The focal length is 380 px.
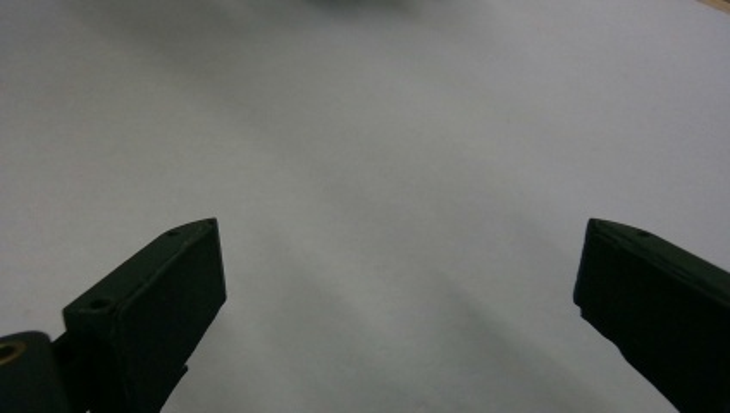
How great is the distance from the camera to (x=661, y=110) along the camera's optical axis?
0.649 ft

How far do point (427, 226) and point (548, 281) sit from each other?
0.046 meters

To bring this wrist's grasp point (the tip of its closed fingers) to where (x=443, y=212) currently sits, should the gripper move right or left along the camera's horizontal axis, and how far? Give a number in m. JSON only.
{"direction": "right", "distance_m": 0.021}

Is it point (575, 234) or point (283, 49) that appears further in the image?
point (283, 49)

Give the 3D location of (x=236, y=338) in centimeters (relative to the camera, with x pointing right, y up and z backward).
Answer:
(-3.7, -3.8, -10.8)

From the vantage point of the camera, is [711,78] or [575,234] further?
[711,78]

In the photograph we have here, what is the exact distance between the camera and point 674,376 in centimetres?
6.6

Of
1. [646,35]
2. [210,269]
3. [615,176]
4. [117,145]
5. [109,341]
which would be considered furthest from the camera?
[646,35]

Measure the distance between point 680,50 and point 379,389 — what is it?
0.920 feet

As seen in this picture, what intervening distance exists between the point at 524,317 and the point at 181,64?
176 millimetres

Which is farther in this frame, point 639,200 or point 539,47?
point 539,47

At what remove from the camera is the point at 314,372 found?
0.105 m

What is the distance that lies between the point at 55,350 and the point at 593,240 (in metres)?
0.099

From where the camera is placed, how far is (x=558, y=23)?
23.6 cm

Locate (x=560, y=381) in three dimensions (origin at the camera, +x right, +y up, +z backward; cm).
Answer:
(5.9, -5.3, -11.3)

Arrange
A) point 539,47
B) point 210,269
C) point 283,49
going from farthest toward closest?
point 539,47 → point 283,49 → point 210,269

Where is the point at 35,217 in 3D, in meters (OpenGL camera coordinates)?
(-0.107, -0.004, -0.120)

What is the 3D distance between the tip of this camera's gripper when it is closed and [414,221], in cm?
2.8

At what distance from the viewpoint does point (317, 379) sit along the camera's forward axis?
0.343 feet

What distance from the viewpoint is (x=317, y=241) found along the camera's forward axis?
5.07 inches

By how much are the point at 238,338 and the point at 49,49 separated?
159 mm

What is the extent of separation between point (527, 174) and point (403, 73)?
0.078 m

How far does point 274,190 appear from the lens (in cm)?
13.8

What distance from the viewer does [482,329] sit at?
0.119 m

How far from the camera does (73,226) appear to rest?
120mm

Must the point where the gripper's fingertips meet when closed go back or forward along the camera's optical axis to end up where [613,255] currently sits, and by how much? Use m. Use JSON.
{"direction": "back", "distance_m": 0.036}

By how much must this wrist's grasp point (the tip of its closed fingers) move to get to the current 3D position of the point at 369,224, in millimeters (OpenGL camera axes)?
(-7, 0, -23)
